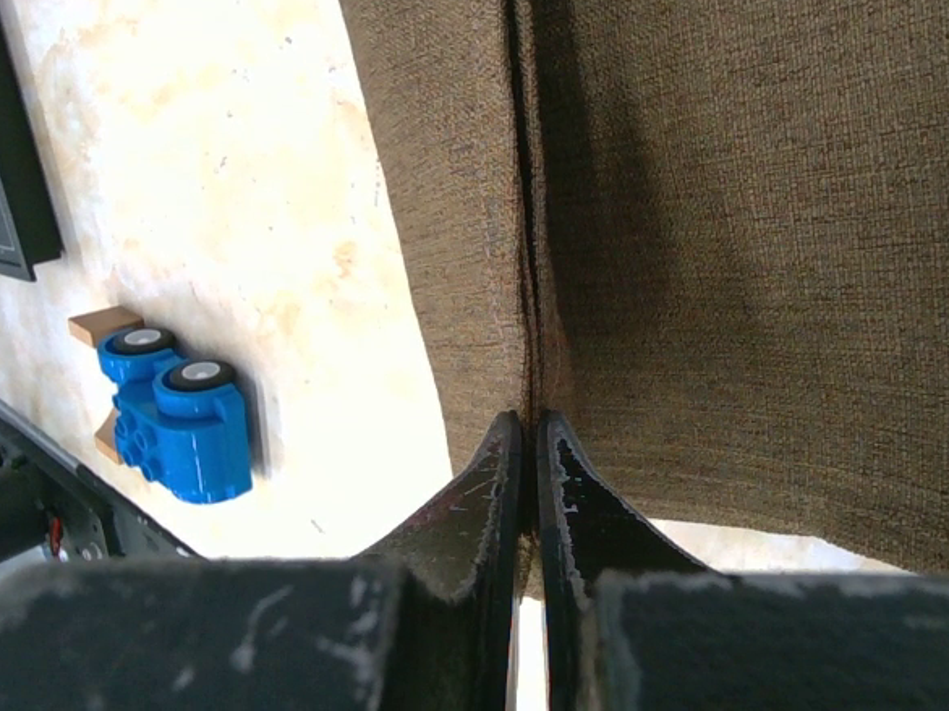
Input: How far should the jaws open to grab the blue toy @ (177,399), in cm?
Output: 5.6
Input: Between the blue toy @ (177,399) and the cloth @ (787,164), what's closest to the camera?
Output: cloth
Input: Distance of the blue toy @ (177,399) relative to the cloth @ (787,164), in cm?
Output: 25.5
